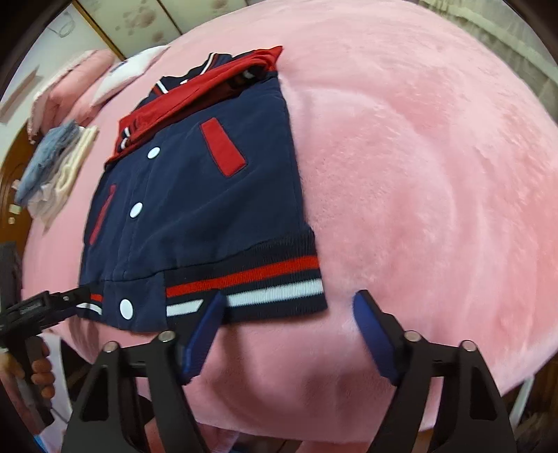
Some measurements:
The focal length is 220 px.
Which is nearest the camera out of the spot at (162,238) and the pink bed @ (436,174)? the pink bed @ (436,174)
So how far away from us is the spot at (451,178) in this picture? 0.124 meters
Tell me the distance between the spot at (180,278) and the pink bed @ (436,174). 0.208 meters
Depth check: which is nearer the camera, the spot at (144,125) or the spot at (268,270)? the spot at (268,270)
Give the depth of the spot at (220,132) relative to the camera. 0.196 meters
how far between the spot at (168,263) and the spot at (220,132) 0.135 meters
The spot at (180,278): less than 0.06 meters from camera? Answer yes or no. no
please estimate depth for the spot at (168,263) 0.152 meters
